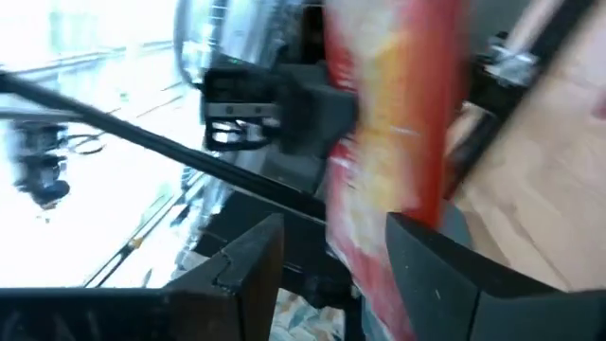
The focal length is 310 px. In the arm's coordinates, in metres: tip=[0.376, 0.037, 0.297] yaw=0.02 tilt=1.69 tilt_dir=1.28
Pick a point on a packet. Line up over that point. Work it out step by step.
Packet: pixel (398, 123)
Going straight down, the gripper lands: right of the image
Gap right in the image ≈ 0.044 m, after correcting for the viewing angle (in raw pixels, the point is left of the landing spot)
Gap up in the image ≈ 0.007 m
Image right, in the arm's axes = (cos(yaw), sin(yaw)) = (cos(0.02), sin(0.02)) = (1.000, 0.020)
Image up, in the arm's axes = (-sin(yaw), cos(yaw)) = (-0.020, 1.000)
Move = gap right × image right + gap up × image up = 0.044 × (1.000, 0.020) + 0.007 × (-0.020, 1.000) = (0.044, 0.008) m
Target = tip + move = (0.376, 0.037) + (0.044, 0.008) = (0.420, 0.045) m
Distance to move = √(0.044² + 0.008²) = 0.045 m
Lined up before moving (within 0.02 m)? 0.045 ≥ 0.02, so no
